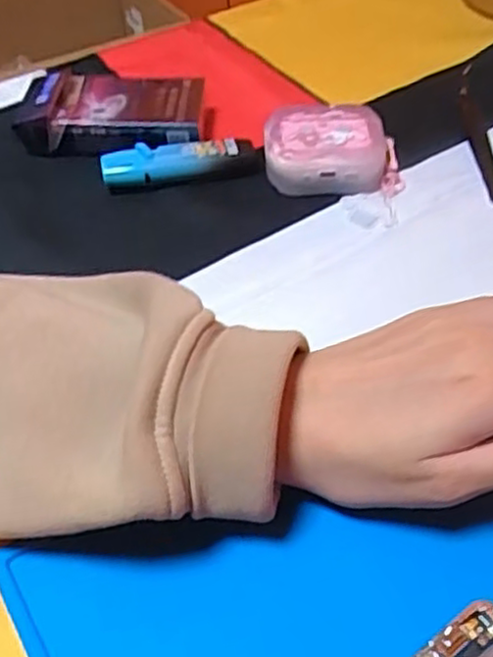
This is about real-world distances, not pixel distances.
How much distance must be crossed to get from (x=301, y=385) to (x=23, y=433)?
3.82 inches

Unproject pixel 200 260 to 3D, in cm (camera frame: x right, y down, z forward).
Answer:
(-2.2, -3.3, 36.8)

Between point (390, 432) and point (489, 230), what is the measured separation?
0.184 m

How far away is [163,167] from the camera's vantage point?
40.9 centimetres

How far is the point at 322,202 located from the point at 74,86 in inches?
6.50

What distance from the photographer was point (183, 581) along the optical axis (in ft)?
0.813

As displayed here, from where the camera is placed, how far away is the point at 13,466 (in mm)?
250

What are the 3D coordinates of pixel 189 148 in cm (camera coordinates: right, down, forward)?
(-3.0, -9.8, 41.7)

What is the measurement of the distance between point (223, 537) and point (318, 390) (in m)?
0.066

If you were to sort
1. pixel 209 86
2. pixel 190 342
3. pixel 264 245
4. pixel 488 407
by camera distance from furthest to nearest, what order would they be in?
pixel 209 86 > pixel 264 245 > pixel 190 342 > pixel 488 407

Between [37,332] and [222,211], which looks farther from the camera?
[222,211]

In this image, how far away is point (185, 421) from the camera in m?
0.235

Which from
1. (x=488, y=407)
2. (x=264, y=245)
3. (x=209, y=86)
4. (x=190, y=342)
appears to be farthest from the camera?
(x=209, y=86)

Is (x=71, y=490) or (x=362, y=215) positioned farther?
(x=362, y=215)

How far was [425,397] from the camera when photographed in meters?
0.233

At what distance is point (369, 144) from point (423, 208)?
4.4 centimetres

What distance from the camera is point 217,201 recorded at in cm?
40.1

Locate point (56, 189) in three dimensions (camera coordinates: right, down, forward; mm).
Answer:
(-103, -74, 420)

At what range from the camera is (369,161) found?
391 millimetres

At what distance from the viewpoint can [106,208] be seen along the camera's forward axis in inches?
15.96

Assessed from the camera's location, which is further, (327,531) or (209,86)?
(209,86)

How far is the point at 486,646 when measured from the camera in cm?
21.4

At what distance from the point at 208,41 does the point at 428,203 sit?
0.222m
